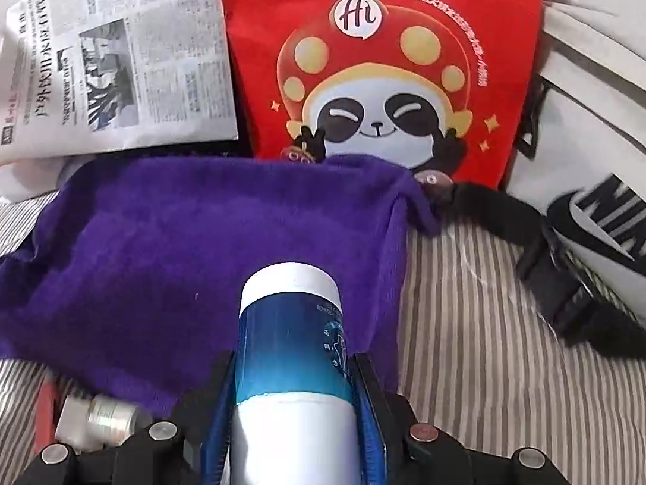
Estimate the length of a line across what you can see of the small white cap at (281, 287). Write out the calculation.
Actual span ≈ 3.0 cm
Edge pixels: (243, 288), (336, 286)
Span in pixels = √((336 − 243)² + (288 − 286)²) = 93 px
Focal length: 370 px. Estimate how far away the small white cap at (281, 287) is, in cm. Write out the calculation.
Distance from the camera = focal length × actual span / span in pixels = 370 × 3.0 / 93 = 11.9 cm
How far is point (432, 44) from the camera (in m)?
0.203
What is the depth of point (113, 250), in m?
0.301
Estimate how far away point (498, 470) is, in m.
0.065
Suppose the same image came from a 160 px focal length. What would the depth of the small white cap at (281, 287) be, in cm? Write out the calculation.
Distance from the camera = focal length × actual span / span in pixels = 160 × 3.0 / 93 = 5.2 cm
